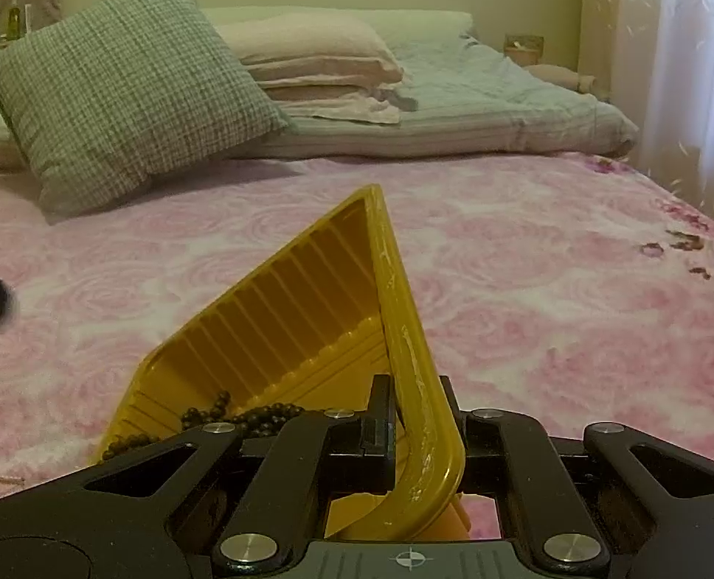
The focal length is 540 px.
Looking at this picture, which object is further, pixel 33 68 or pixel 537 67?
pixel 537 67

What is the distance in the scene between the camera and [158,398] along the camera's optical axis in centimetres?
33.2

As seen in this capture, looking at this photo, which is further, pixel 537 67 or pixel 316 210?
pixel 537 67

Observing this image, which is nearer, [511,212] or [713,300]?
[713,300]

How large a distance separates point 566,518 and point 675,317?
47.0 centimetres

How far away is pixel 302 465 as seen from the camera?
0.261ft

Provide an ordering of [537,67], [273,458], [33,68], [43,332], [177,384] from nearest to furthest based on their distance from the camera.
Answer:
[273,458] → [177,384] → [43,332] → [33,68] → [537,67]

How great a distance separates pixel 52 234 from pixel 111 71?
0.262 metres

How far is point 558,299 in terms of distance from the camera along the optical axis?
50.1cm

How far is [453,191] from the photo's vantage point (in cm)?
79.1

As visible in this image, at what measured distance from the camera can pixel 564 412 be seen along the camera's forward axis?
13.90 inches

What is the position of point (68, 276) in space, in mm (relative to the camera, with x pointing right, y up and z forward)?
(-316, 10, 542)

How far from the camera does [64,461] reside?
1.009ft

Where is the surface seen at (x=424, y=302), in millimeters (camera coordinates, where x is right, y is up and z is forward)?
(63, -12, 512)

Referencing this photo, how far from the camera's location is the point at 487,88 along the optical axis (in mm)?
1051

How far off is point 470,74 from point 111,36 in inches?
30.77

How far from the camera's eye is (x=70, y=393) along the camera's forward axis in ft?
1.227

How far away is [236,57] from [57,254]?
0.430 meters

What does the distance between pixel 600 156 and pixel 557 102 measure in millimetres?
141

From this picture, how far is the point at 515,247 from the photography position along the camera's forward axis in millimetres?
612

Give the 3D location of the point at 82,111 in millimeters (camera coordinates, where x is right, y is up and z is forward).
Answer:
(-403, 248, 695)

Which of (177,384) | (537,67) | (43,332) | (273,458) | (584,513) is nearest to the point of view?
(584,513)

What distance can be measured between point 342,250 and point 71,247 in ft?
1.424
